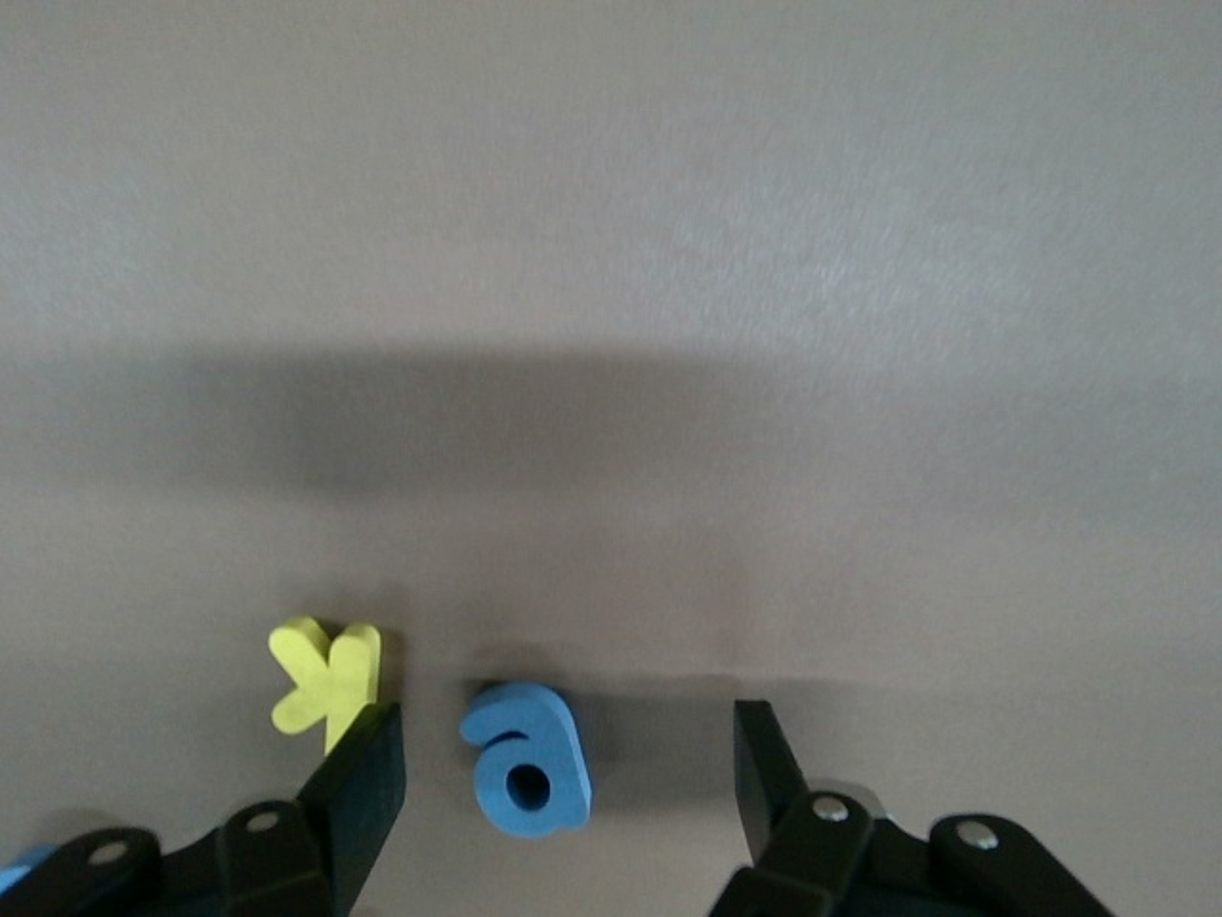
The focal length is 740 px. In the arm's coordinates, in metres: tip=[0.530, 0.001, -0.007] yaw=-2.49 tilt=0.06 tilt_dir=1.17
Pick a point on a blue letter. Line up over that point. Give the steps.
Blue letter: pixel (526, 755)
Where the gripper would land: (566, 730)
Offset right in the picture ~ -0.009 m
Offset up in the picture ~ -0.003 m
Picture right, in the arm's axes = (cos(yaw), sin(yaw)) = (cos(-2.49), sin(-2.49)) = (-0.795, -0.606)
Picture up, in the arm's axes = (-sin(yaw), cos(yaw)) = (0.606, -0.795)
Move = offset right * picture right + offset up * picture up = -0.009 * (-0.795, -0.606) + (-0.003) * (0.606, -0.795) = (0.005, 0.008) m
Goal = tip + move = (0.530, 0.001) + (0.005, 0.008) = (0.535, 0.009) m
Distance to move = sqrt(0.005**2 + 0.008**2) = 0.009 m
Lined up to begin with (within 0.02 m)? 0.009 < 0.02, so yes
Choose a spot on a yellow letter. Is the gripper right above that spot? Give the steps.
Yellow letter: pixel (331, 681)
Where the gripper would land: (566, 730)
Offset right in the picture ~ -0.050 m
Offset up in the picture ~ 0.014 m
Picture right, in the arm's axes = (cos(yaw), sin(yaw)) = (cos(-2.49), sin(-2.49)) = (-0.795, -0.606)
Picture up, in the arm's axes = (-sin(yaw), cos(yaw)) = (0.606, -0.795)
Move = offset right * picture right + offset up * picture up = -0.050 * (-0.795, -0.606) + 0.014 * (0.606, -0.795) = (0.048, 0.019) m
Goal = tip + move = (0.530, 0.001) + (0.048, 0.019) = (0.578, 0.020) m
Distance to move = sqrt(0.048**2 + 0.019**2) = 0.052 m
Lined up (within 0.02 m)? 0.052 >= 0.02, so no
